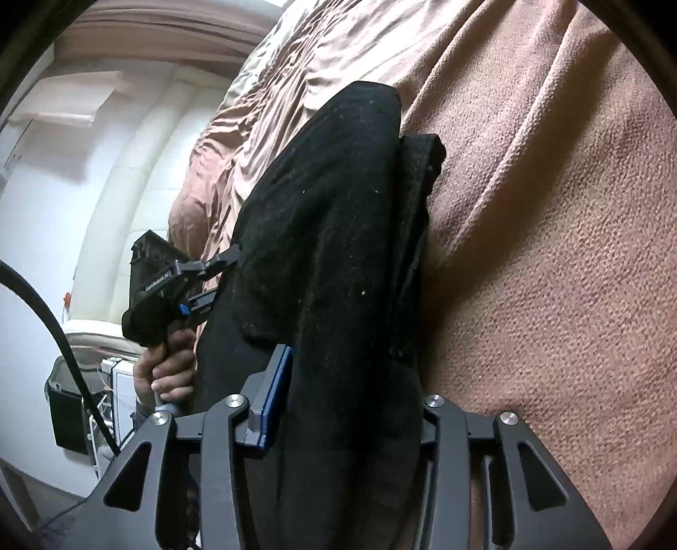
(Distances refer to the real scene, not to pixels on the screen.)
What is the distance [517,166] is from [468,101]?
6.0cm

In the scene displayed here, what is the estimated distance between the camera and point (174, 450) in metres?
0.06

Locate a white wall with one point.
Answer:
(38, 211)

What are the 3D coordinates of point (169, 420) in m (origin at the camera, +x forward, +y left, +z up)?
(0.067, 0.052, -0.042)

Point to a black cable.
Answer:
[63, 338]

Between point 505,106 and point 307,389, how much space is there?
0.512 ft

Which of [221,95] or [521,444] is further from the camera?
[221,95]

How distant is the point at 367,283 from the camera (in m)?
0.09

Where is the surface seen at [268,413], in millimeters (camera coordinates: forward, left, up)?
(79, 21, -40)

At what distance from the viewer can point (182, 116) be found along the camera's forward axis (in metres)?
1.08

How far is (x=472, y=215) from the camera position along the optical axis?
0.10 meters

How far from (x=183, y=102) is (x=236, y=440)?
1709 mm

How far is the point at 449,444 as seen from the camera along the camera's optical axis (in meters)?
0.06

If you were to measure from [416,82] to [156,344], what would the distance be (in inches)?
13.57

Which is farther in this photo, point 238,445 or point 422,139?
point 422,139

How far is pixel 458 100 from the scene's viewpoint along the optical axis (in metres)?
0.12

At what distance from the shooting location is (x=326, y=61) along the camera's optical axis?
295 millimetres

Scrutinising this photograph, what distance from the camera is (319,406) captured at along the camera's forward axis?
0.290 feet

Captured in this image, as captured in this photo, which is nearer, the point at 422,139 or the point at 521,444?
the point at 521,444
